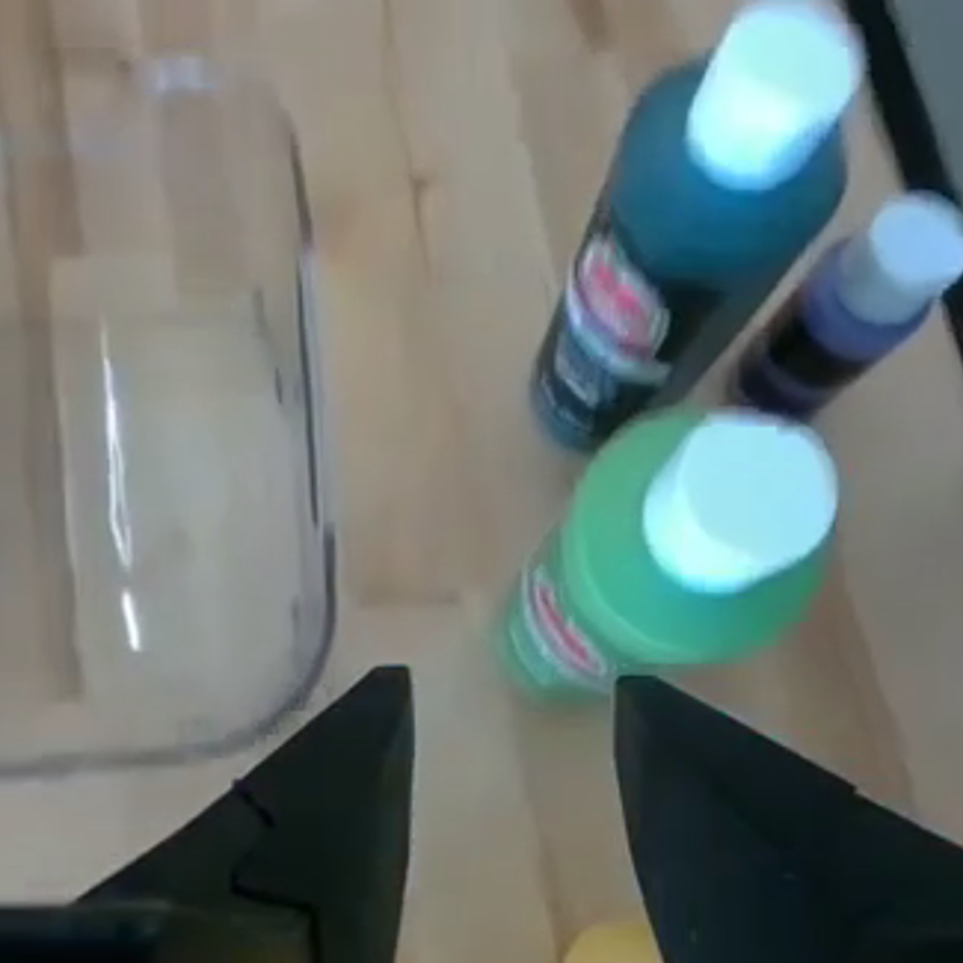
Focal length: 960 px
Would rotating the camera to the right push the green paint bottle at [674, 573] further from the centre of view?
no
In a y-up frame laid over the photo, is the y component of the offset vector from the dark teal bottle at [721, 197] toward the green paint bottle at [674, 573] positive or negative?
negative
